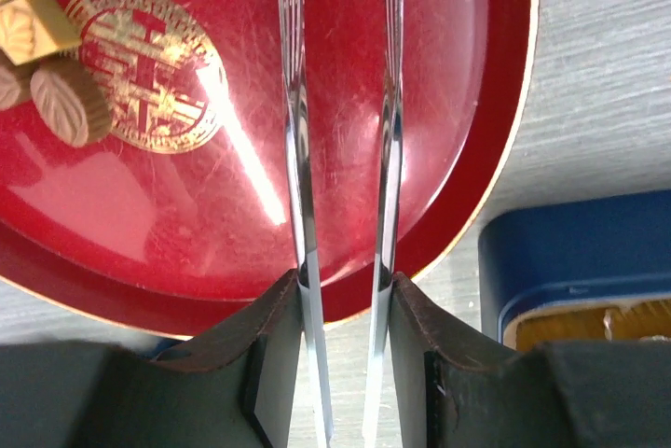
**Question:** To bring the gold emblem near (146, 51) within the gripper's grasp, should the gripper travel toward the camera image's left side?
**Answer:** Yes

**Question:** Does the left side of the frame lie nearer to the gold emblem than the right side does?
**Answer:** Yes

